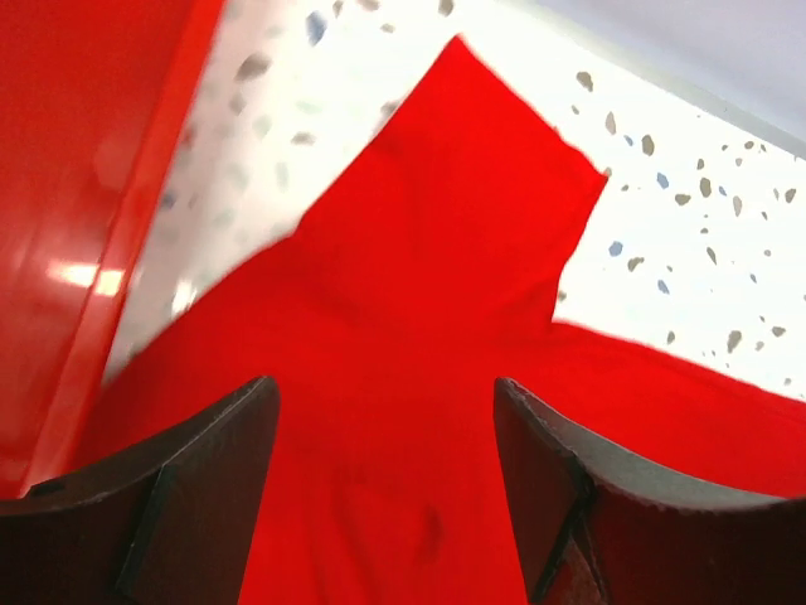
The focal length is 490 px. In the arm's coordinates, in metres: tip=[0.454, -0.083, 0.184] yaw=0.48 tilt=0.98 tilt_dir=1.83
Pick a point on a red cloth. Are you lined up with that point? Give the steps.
Red cloth: pixel (409, 290)
Where the gripper would land, going straight down: (312, 371)
Gap right in the image ≈ 0.063 m
Gap up in the image ≈ 0.053 m
Image right, in the arm's axes = (cos(yaw), sin(yaw)) = (cos(0.48), sin(0.48)) = (0.887, 0.462)
Image up, in the arm's axes = (-sin(yaw), cos(yaw)) = (-0.462, 0.887)
Move = gap right × image right + gap up × image up = 0.063 × (0.887, 0.462) + 0.053 × (-0.462, 0.887) = (0.031, 0.076) m
Target = tip + move = (0.454, -0.083) + (0.031, 0.076) = (0.485, -0.007) m
Distance to move = √(0.031² + 0.076²) = 0.082 m
Lined up (within 0.02 m)? 0.082 ≥ 0.02, so no
